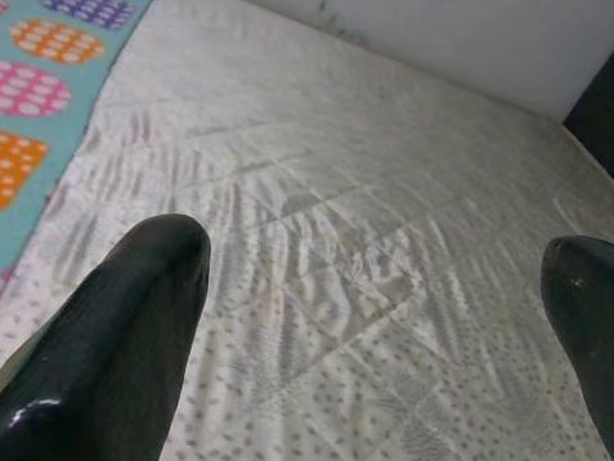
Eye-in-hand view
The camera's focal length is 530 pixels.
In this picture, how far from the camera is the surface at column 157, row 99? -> Approximately 79.4 centimetres.
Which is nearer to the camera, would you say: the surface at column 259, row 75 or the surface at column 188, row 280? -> The surface at column 188, row 280.
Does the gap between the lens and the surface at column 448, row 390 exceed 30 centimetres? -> Yes.
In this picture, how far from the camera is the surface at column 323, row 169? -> Approximately 82.2 centimetres.
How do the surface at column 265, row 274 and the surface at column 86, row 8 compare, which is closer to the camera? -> The surface at column 265, row 274.
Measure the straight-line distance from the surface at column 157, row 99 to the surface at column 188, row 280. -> Approximately 76.2 centimetres.
